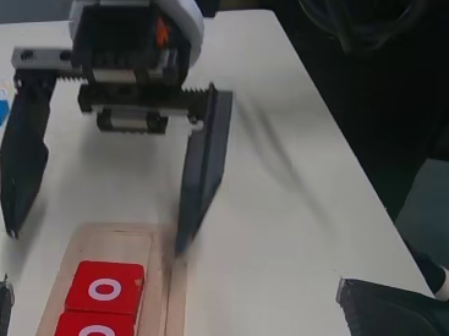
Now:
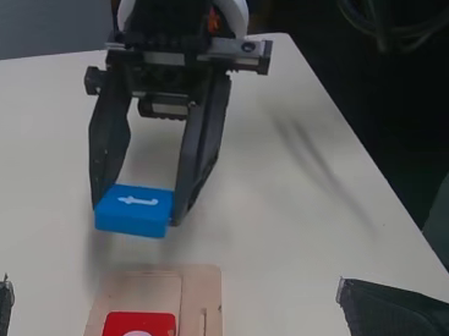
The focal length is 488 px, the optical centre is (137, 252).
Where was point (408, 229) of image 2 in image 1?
[371, 197]
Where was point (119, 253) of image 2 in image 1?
[89, 213]
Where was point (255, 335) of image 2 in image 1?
[218, 288]
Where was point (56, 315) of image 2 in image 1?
[28, 267]
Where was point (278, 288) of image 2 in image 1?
[243, 247]
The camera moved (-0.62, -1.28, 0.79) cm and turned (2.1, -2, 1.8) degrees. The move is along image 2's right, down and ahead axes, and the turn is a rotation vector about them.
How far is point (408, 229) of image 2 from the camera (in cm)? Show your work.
Same point in image 1: (371, 197)
Lens distortion: small
Corrected for the turn = (371, 197) rotated by (-2.1, 2, -1.8) degrees = (390, 207)
Parallax in y = 207 - 229 = -22 px
Pixels from centre = 207 - 252 = -45 px
Depth = (focal length * move down - pixels from centre * move ahead) / parallax = (488 * (-1.28) - (-45) * 0.79) / (-22) = (-624.64 - (-35.55)) / (-22) = -589.09 / (-22) = 26.8 cm
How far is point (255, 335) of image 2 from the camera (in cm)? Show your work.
Same point in image 1: (218, 288)
Lens distortion: small
Corrected for the turn = (218, 288) rotated by (-2.1, 2, -1.8) degrees = (237, 303)
Parallax in y = 303 - 335 = -32 px
Pixels from centre = 303 - 252 = 51 px
Depth = (focal length * move down - pixels from centre * move ahead) / parallax = (488 * (-1.28) - 51 * 0.79) / (-32) = (-624.64 - 40.29) / (-32) = -664.93 / (-32) = 20.8 cm
